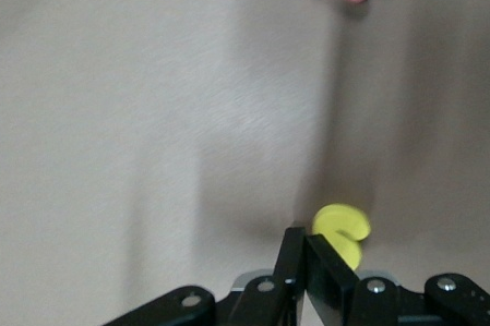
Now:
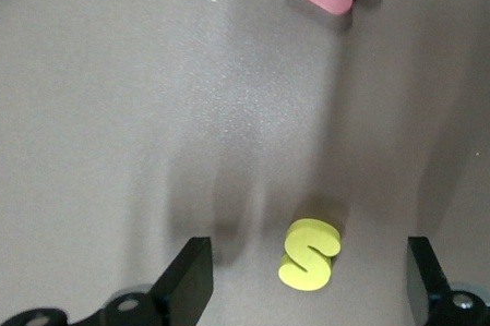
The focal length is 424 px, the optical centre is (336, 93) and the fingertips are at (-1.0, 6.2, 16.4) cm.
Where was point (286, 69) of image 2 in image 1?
[308, 57]
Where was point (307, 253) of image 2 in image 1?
[336, 237]
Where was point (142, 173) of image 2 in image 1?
[167, 167]
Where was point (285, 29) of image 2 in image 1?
[306, 18]
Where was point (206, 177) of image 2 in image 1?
[231, 168]
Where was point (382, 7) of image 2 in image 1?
out of view
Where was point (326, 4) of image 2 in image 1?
out of view
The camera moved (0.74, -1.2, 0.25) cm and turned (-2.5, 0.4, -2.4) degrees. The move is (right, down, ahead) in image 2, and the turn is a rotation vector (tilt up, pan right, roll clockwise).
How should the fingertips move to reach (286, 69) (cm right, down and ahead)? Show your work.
Same point in image 1: (308, 57)
Lens distortion: small
Corrected for the turn = (308, 57) rotated by (2.5, -0.4, 2.4) degrees = (307, 37)
Disparity in y = 37 - 69 = -32 px
Pixels from centre = 37 - 93 = -56 px
Depth = (focal length * move down - pixels from centre * move ahead) / disparity = (424 * (-1.2) - (-56) * 0.25) / (-32) = (-508.8 - (-14)) / (-32) = -494.8 / (-32) = 15.5 cm
Right of the camera = (x - centre x) * depth / focal length = (286 - 336) * 15.5 / 424 = -1.8 cm
Down from the camera = (y - centre y) * depth / focal length = (69 - 93) * 15.5 / 424 = -0.9 cm
Offset = (right, down, depth) - fingertips = (-1.8, -0.9, 15.5) - (-1.0, 6.2, 16.4) = (-0.8, -7.1, -0.9) cm
Between the fingers? no
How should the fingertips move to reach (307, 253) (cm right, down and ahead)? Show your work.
Same point in image 1: (336, 237)
Lens distortion: small
Corrected for the turn = (336, 237) rotated by (2.5, -0.4, 2.4) degrees = (327, 216)
Disparity in y = 216 - 253 = -37 px
Pixels from centre = 216 - 93 = 123 px
Depth = (focal length * move down - pixels from centre * move ahead) / disparity = (424 * (-1.2) - 123 * 0.25) / (-37) = (-508.8 - 30.75) / (-37) = -539.55 / (-37) = 14.6 cm
Right of the camera = (x - centre x) * depth / focal length = (307 - 336) * 14.6 / 424 = -1.0 cm
Down from the camera = (y - centre y) * depth / focal length = (253 - 93) * 14.6 / 424 = 5.5 cm
Offset = (right, down, depth) - fingertips = (-1.0, 5.5, 14.6) - (-1.0, 6.2, 16.4) = (0.0, -0.7, -1.8) cm
Between the fingers? yes
